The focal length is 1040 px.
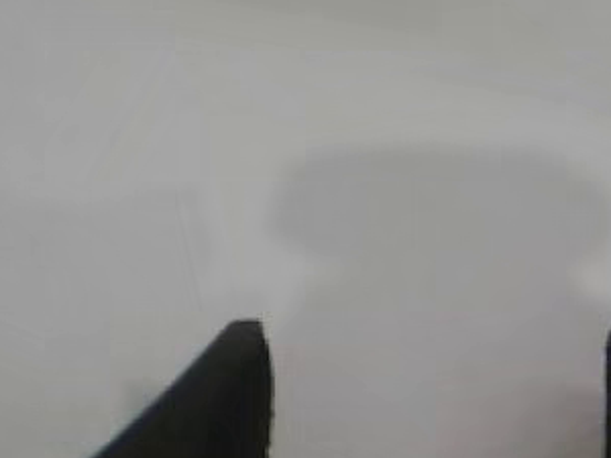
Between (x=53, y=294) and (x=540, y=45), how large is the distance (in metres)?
0.138

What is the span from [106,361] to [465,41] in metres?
0.120

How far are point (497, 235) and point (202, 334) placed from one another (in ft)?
0.252

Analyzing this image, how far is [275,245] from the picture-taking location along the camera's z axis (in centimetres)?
26.5

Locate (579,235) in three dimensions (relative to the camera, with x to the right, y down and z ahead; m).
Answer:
(0.067, 0.002, 0.251)

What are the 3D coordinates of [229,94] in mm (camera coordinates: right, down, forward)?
(-20, -35, 272)

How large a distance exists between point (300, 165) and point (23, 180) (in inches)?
2.78

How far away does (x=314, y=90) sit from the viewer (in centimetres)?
26.9

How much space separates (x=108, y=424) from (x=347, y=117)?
0.095m

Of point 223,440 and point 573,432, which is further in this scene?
point 573,432

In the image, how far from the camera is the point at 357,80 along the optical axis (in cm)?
26.8

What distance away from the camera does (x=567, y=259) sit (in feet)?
0.823

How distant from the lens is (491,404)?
25.2cm

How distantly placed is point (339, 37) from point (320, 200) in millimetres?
44

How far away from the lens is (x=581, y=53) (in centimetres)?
26.2

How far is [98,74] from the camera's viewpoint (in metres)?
0.278

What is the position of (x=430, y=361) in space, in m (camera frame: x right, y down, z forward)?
(0.030, 0.032, 0.256)

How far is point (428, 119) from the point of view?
0.263 metres

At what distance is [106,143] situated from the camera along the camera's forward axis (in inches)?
10.84

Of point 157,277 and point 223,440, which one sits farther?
point 157,277
